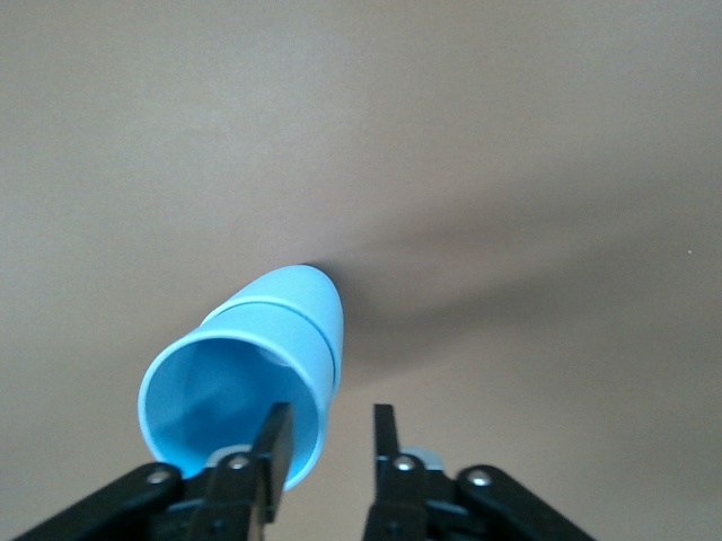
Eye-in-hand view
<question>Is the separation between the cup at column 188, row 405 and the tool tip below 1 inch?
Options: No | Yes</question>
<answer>No</answer>
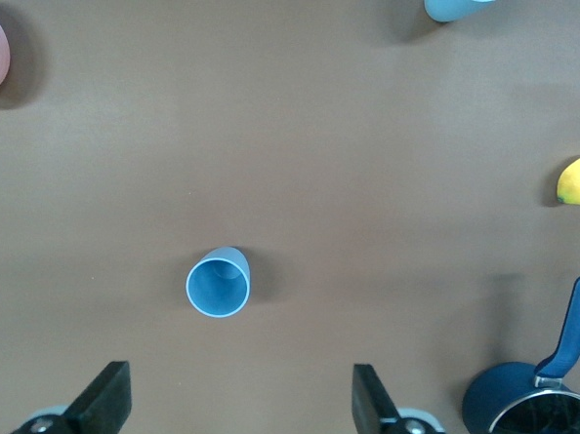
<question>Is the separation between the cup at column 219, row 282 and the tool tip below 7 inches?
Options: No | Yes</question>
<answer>No</answer>
